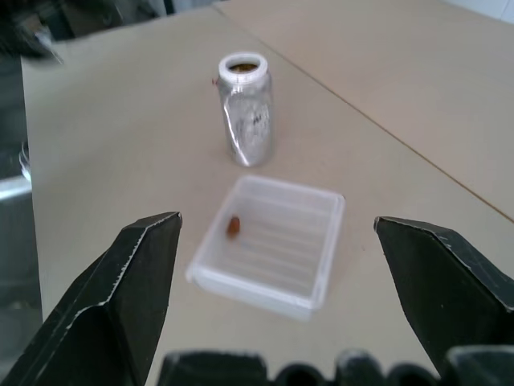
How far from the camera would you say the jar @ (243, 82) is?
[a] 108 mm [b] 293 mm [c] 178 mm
b
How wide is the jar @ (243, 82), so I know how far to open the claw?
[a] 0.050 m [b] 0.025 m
a
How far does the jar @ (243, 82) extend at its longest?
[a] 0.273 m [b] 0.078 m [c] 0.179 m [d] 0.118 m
d
